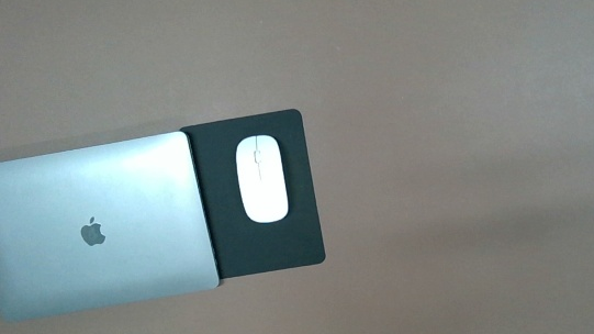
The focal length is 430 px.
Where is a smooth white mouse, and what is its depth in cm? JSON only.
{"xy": [259, 166], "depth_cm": 55.3}
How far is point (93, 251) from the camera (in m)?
0.562
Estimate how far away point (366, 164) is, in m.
0.562
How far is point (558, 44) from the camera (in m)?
0.545
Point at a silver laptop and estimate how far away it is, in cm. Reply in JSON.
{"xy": [103, 226], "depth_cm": 55.7}
